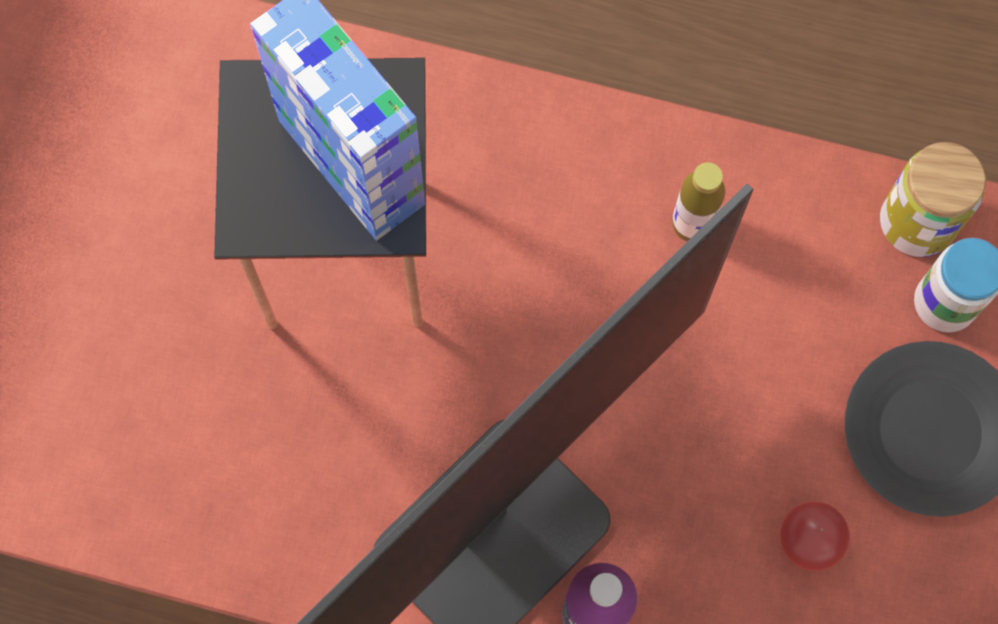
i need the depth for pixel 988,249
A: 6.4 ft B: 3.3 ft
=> A
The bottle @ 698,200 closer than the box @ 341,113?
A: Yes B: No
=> B
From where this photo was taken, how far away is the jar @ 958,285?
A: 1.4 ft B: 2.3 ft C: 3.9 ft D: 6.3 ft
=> D
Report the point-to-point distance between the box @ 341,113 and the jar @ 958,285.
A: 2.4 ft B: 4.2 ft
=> A
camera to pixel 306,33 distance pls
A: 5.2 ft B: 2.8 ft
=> A
